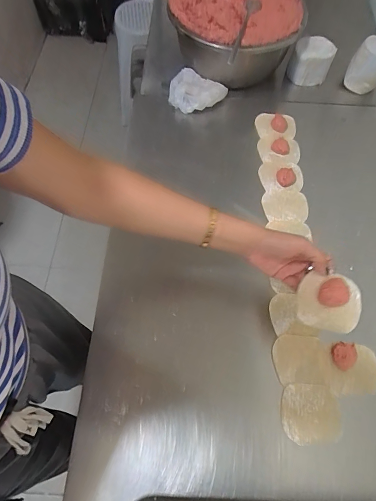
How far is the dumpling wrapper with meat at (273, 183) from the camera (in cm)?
64.3
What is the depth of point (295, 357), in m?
0.486
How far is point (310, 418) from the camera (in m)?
0.453
